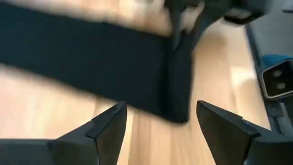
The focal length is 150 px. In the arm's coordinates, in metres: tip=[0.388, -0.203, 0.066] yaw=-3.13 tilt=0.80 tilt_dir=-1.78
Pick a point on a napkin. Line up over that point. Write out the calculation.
Napkin: at (91, 64)
Going straight down, the gripper lands at: (142, 125)
Offset right in the image ≈ -0.069 m
Offset up in the image ≈ 0.076 m
Image right, in the arm's axes = (cos(yaw), sin(yaw)) = (cos(-3.13), sin(-3.13)) = (-1.000, -0.012)
Image up, in the arm's axes = (-sin(yaw), cos(yaw)) = (0.012, -1.000)
Move = offset right × image right + offset up × image up = -0.069 × (-1.000, -0.012) + 0.076 × (0.012, -1.000) = (0.070, -0.075) m
Target = tip + move = (0.388, -0.203) + (0.070, -0.075) = (0.458, -0.278) m
Distance to move = √(0.070² + (-0.075)²) = 0.103 m
Lined up before the move (within 0.02 m)? 0.103 ≥ 0.02, so no
